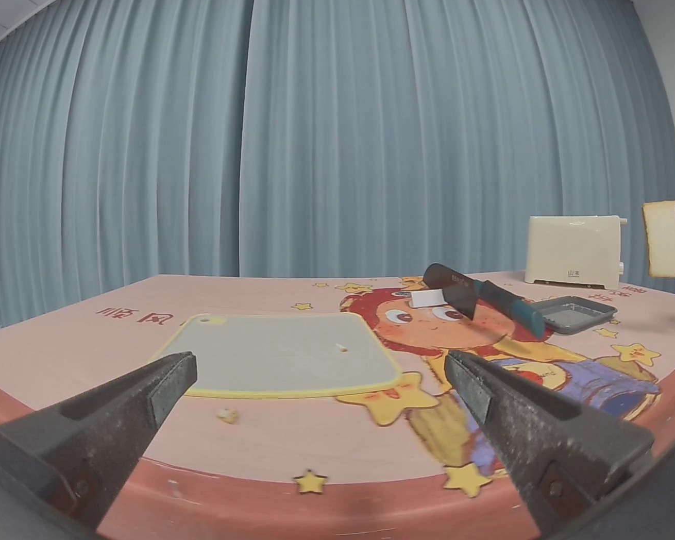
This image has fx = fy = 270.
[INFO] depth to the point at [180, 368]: 9.0 centimeters.
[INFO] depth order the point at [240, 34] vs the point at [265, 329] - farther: The point at [240, 34].
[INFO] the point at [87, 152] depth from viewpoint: 103.6 centimeters.
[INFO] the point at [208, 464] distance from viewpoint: 14.1 centimeters.
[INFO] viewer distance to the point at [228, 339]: 31.9 centimeters.
